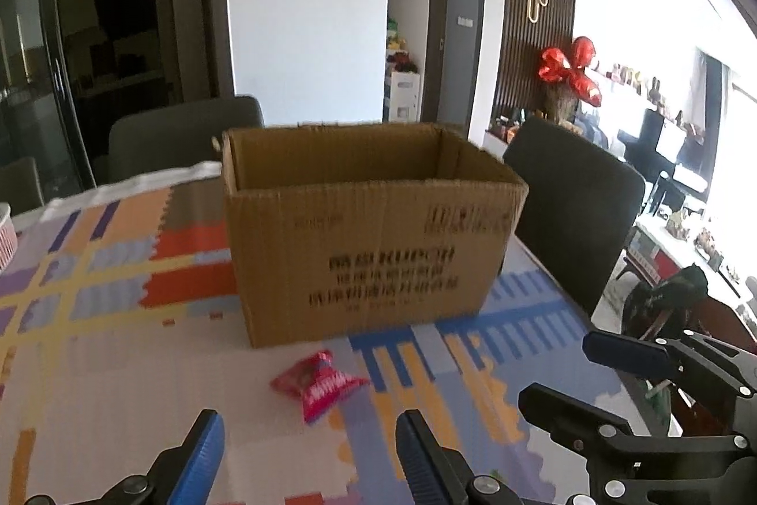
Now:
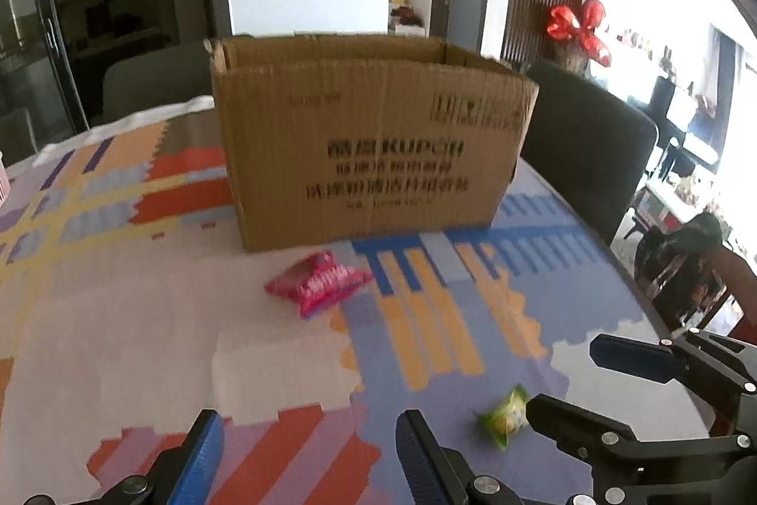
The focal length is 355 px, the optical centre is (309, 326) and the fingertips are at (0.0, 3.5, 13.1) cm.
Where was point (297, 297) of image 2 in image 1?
[300, 398]
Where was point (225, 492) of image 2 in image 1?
out of view
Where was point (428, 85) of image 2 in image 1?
[424, 200]
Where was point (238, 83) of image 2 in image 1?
[247, 204]
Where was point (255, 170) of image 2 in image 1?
[262, 280]
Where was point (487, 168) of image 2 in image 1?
[476, 267]
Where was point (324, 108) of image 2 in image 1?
[327, 228]
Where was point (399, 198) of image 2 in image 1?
[394, 299]
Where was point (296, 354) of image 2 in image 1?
[300, 448]
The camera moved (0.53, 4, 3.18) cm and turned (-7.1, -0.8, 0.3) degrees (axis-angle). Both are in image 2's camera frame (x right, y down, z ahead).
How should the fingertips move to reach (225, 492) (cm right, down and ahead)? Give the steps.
In image 1: out of view, so can't triangulate
Depth by eye: about 17.8 cm
Right of the camera: about -4.7 cm
Down from the camera: about 9.2 cm
Offset = (right, down, depth) - fingertips = (-4.7, 9.2, 17.8) - (0.0, 3.5, 13.1) = (-4.7, 5.7, 4.7) cm
Between the fingers? no
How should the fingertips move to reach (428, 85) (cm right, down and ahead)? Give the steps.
In image 1: (424, 200)
Lens distortion: too large to triangulate
Depth by eye: about 17.7 cm
Right of the camera: about 7.5 cm
Down from the camera: about -15.2 cm
Offset = (right, down, depth) - fingertips = (7.5, -15.2, 17.7) - (0.0, 3.5, 13.1) = (7.5, -18.7, 4.6) cm
Between the fingers? no
